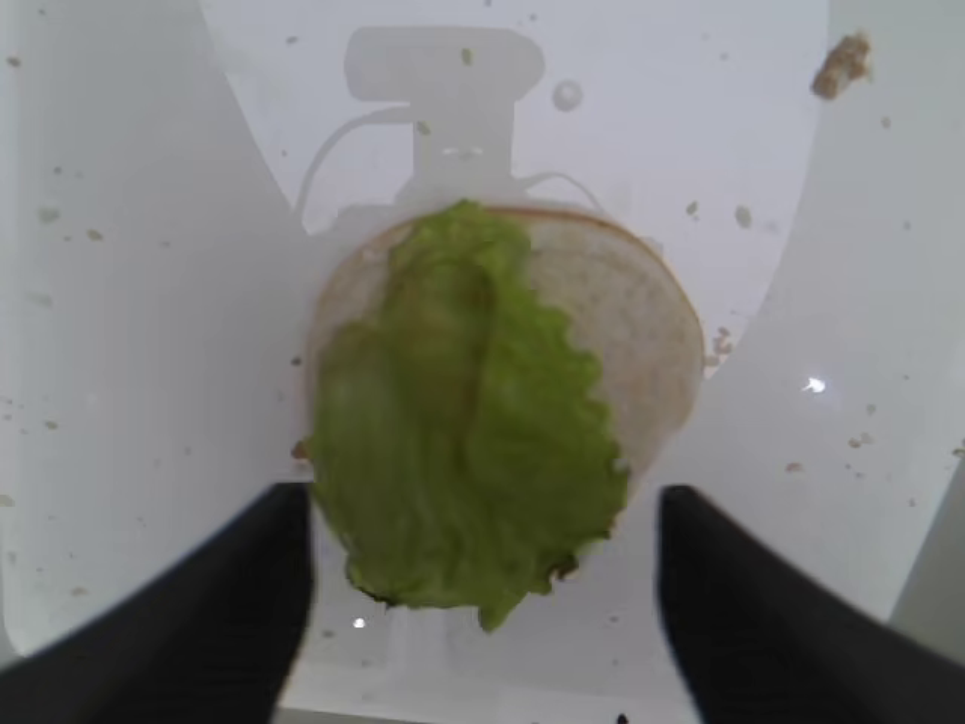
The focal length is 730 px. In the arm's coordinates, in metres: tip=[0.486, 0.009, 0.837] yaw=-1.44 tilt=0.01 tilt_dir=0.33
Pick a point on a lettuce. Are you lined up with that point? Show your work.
Lettuce: at (460, 438)
Where the gripper would land: (485, 503)
Error right in the picture ≈ -0.004 m
Error up in the picture ≈ 0.013 m
Picture right, in the arm's axes = (cos(yaw), sin(yaw)) = (cos(-1.44), sin(-1.44)) = (0.130, -0.991)
Picture up, in the arm's axes = (-sin(yaw), cos(yaw)) = (0.991, 0.130)
Move = error right × picture right + error up × picture up = -0.004 × (0.130, -0.991) + 0.013 × (0.991, 0.130) = (0.012, 0.006) m
Goal = tip + move = (0.486, 0.009) + (0.012, 0.006) = (0.498, 0.015) m
Length of the move = √(0.012² + 0.006²) = 0.013 m
Lined up (within 0.02 m)? 0.013 < 0.02, so yes
